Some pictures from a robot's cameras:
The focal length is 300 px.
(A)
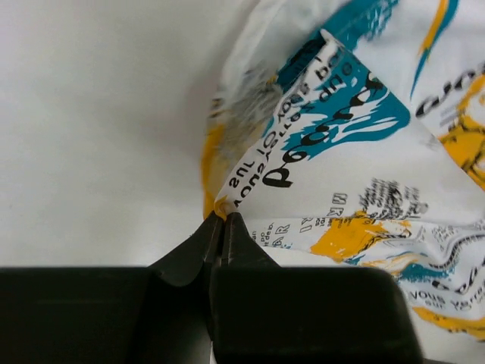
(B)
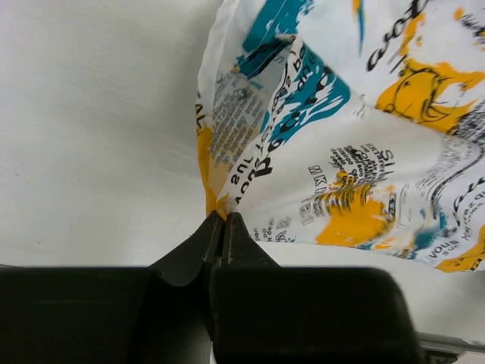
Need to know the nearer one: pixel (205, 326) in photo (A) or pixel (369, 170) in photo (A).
pixel (205, 326) in photo (A)
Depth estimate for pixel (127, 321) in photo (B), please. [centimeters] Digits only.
3
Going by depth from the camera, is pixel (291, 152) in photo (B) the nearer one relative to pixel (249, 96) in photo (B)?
No.
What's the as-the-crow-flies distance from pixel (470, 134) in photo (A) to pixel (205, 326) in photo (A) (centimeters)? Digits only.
21
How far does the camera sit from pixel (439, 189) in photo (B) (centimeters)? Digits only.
26
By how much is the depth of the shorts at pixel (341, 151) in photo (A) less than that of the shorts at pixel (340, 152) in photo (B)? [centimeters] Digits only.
6
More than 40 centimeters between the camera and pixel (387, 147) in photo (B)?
No.
